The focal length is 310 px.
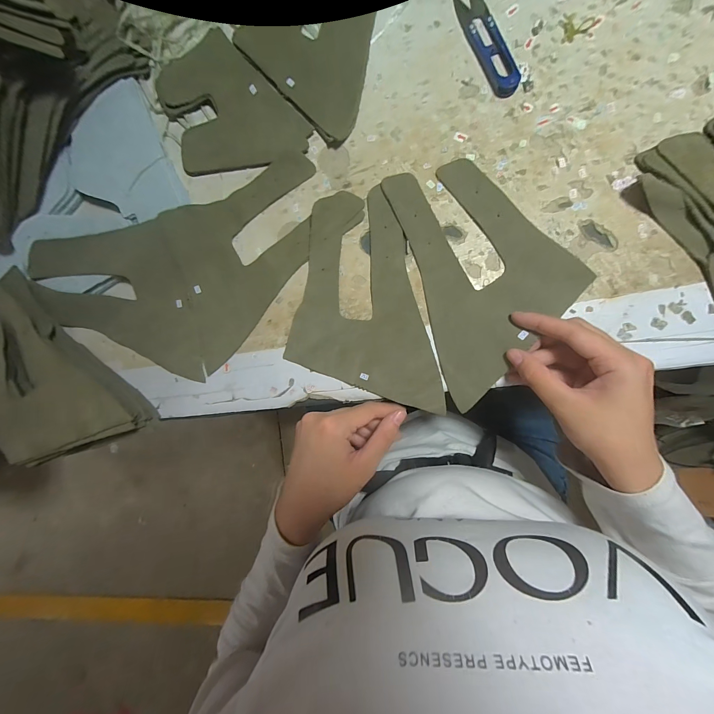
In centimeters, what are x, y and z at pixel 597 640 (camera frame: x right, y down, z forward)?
(10.7, 12.6, 13.9)

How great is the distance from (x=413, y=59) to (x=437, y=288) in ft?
0.676

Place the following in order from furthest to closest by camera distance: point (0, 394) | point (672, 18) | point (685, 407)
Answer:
point (685, 407)
point (0, 394)
point (672, 18)

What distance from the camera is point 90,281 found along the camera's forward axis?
325 mm

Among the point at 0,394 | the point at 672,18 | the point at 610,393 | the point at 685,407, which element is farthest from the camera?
the point at 685,407

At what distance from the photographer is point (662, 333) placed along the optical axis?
249mm

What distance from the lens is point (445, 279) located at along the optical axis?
0.276 metres

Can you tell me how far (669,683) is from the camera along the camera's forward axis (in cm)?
12.6

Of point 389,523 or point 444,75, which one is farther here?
point 444,75

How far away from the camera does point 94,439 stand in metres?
0.302

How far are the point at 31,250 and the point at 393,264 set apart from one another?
0.374 m

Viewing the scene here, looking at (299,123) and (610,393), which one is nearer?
(610,393)

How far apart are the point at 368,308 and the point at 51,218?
1.146ft

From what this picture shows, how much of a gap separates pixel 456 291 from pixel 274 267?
0.565ft

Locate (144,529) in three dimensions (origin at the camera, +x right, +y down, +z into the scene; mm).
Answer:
(-924, 749, 1362)

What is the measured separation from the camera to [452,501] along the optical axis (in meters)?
0.271

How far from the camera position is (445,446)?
34.7cm

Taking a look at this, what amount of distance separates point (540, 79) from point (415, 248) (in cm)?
17.1

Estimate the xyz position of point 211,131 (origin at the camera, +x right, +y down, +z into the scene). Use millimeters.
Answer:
(-145, -224, 311)

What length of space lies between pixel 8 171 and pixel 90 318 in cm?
14.4

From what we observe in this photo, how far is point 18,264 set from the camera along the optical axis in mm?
329

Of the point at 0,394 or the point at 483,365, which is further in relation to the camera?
the point at 0,394

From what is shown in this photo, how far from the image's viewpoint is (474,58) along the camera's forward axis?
0.271 metres
